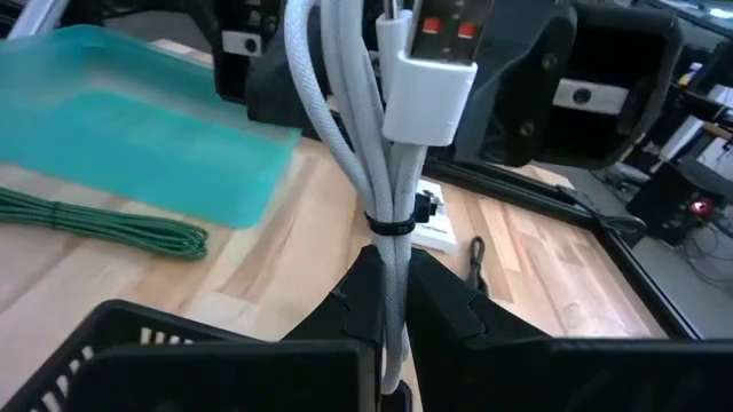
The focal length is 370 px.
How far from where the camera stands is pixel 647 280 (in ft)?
1.429

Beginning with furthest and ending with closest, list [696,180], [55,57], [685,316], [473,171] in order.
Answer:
[696,180], [473,171], [685,316], [55,57]

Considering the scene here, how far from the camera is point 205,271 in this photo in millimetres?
269

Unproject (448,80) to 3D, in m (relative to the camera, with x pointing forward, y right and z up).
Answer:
(0.076, 0.017, 0.025)

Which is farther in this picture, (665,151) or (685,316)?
(665,151)

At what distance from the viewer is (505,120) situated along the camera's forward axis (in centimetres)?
14.2

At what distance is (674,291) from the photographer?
2.191 meters

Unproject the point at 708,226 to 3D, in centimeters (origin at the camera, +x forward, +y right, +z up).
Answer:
(278.7, 260.3, -17.6)

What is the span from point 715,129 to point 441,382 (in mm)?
3971

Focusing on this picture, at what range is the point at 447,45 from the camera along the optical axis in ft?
0.242

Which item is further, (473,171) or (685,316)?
(473,171)

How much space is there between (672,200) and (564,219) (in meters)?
2.969

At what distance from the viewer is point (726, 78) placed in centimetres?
305.4

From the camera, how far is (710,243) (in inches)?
110.67

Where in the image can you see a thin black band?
(392, 227)

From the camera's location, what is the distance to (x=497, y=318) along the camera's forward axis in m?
0.066

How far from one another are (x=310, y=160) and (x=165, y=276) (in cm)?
22.9

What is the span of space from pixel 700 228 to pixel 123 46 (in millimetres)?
3661
